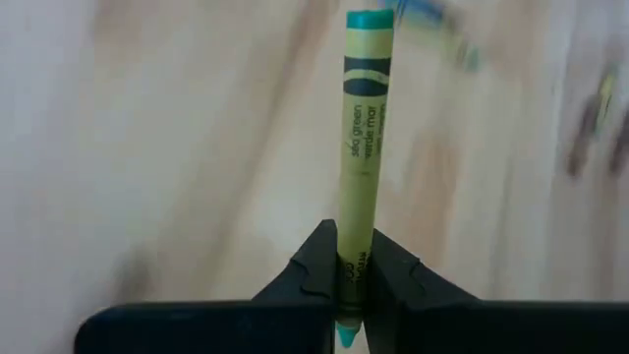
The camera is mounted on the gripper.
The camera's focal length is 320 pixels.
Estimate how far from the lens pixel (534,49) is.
0.288 m, roughly.
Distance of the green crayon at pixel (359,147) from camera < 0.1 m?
yes
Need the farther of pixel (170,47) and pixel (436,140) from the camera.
Pixel (436,140) lies farther out.
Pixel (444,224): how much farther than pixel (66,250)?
That's about 0.066 m.
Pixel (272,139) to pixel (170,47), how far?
roughly 0.083 m
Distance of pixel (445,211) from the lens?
I'd estimate 0.226 m.
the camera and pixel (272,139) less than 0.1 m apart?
no
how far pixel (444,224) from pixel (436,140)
About 0.062 m.
